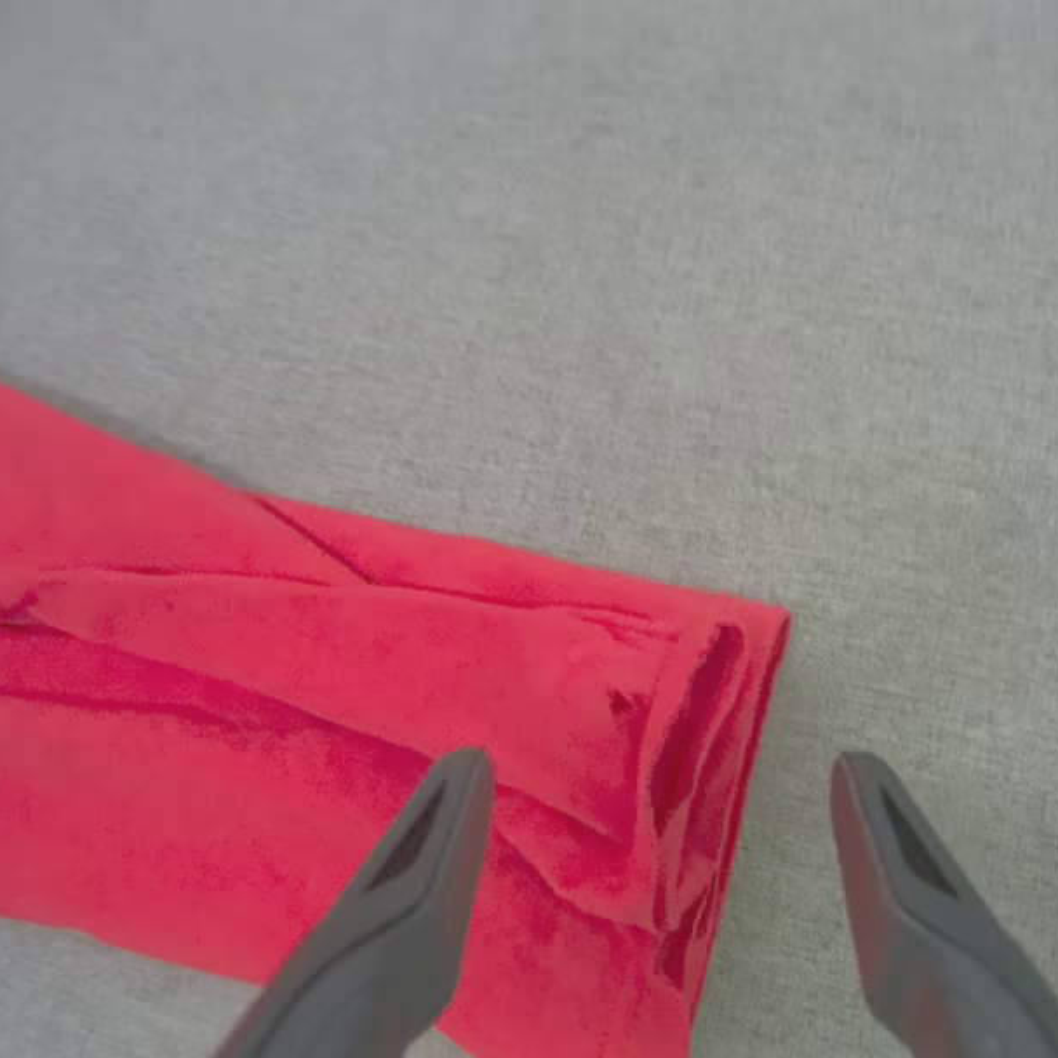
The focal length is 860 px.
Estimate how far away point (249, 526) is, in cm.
19.3
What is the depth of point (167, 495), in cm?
19.7
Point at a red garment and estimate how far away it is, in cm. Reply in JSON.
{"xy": [73, 684], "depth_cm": 19.4}
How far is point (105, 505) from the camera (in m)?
0.20
